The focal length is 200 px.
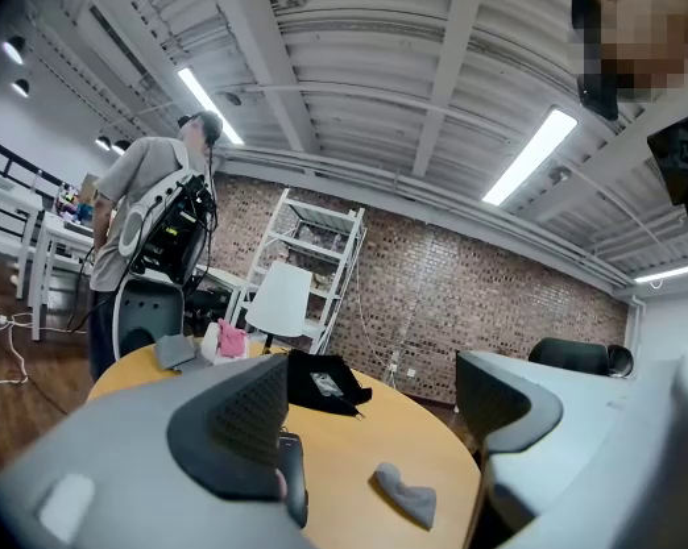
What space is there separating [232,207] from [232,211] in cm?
8.1

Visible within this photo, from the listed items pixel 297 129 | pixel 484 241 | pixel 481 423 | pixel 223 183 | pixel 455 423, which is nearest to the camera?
pixel 481 423

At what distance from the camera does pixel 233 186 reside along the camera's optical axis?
10.622ft

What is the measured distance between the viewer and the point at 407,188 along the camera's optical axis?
2.315m

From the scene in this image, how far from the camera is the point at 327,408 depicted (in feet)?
1.800

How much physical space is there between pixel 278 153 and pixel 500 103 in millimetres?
2781

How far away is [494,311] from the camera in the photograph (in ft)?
7.503

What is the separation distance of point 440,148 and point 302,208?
1.819m

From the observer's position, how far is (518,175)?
44.71 inches

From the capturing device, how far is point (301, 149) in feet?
7.942

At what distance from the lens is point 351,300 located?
2614 mm

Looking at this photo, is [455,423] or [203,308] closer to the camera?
[455,423]

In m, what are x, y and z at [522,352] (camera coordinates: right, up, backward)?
(2.525, -1.190, -2.119)

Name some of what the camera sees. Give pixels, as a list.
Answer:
- cloth (405, 495)
- handset (295, 481)

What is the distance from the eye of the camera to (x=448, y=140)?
173.1 centimetres

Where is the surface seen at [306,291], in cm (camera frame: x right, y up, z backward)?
(-10.3, -4.7, -54.5)

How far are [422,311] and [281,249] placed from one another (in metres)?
2.156

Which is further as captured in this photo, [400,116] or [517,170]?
[400,116]
